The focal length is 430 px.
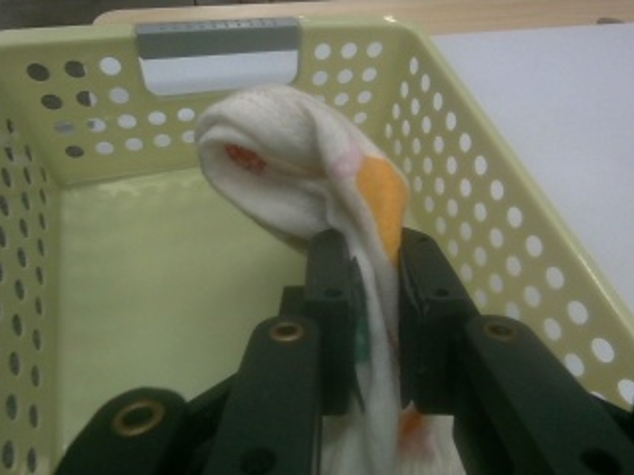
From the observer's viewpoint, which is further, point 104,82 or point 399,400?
point 104,82

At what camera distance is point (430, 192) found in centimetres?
23.5

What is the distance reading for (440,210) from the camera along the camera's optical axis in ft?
0.75

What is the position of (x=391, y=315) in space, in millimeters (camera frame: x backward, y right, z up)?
(-91, 16, -17)

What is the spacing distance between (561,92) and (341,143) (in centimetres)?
34.4

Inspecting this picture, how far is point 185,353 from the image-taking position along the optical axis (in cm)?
20.2

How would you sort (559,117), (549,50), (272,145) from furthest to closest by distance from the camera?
(549,50), (559,117), (272,145)

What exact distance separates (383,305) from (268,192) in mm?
46

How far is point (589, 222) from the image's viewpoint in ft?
0.92

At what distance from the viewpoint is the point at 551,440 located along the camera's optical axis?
48 mm

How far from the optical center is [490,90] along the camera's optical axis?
0.35 metres

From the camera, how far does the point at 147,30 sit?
0.20m

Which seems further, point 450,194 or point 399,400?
point 450,194

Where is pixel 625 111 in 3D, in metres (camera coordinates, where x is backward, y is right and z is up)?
(-0.355, 0.261, 0.107)

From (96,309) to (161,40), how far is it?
130 mm

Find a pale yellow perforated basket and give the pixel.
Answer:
(510, 260)

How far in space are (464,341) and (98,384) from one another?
175mm

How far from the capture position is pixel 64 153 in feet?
0.74
